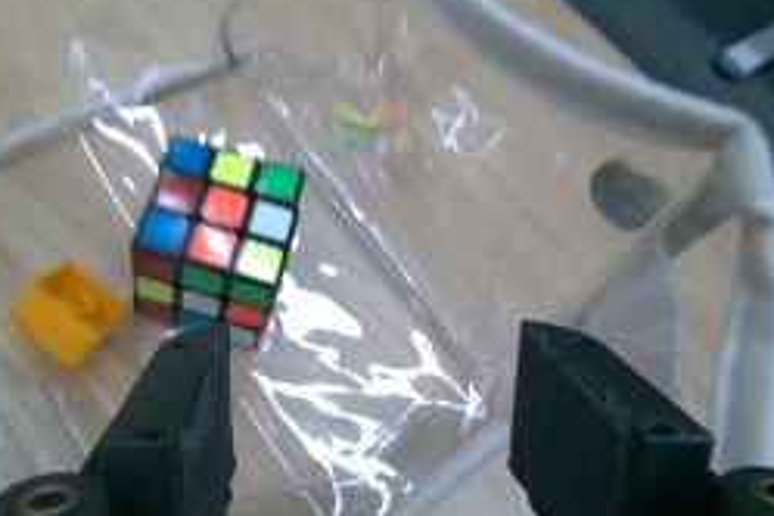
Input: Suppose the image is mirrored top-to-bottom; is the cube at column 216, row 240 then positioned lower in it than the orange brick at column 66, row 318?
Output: yes
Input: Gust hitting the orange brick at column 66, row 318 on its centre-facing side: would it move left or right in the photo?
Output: left
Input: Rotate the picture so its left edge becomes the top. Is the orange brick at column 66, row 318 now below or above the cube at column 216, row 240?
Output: above
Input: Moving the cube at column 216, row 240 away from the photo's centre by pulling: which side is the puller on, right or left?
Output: left
